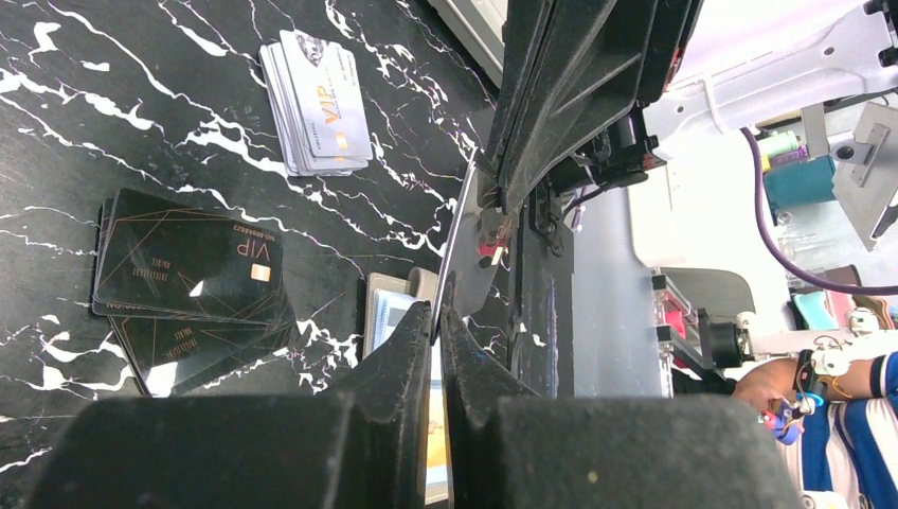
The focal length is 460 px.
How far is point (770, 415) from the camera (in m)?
0.986
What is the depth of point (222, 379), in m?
0.238
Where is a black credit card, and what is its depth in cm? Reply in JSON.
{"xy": [189, 260], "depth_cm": 22.8}
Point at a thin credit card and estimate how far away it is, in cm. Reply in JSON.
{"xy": [319, 60], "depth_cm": 31.7}
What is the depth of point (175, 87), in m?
0.248
